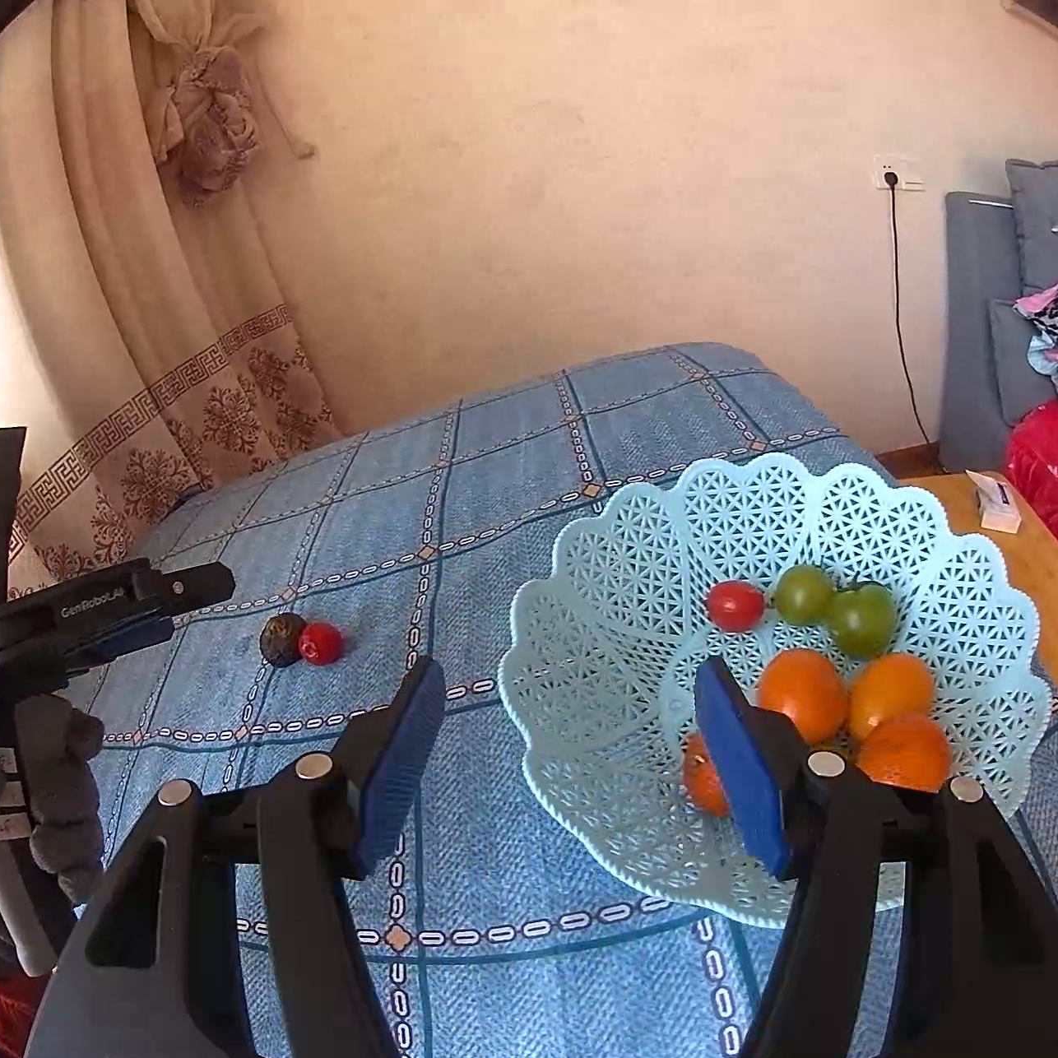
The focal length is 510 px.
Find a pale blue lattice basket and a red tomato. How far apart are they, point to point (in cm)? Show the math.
Pale blue lattice basket: at (610, 637), depth ≈ 22.6 cm
Red tomato: at (737, 603), depth ≈ 22.0 cm
Gap across the image ≈ 6.0 cm
Depth gap = 22.6 - 22.0 = 0.6 cm
Total distance = sqrt(gap across the image^2 + depth gap^2) = sqrt(6.0^2 + 0.6^2) = 6.0 cm
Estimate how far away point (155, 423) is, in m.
0.572
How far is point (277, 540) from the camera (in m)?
0.424
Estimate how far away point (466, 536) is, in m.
0.360
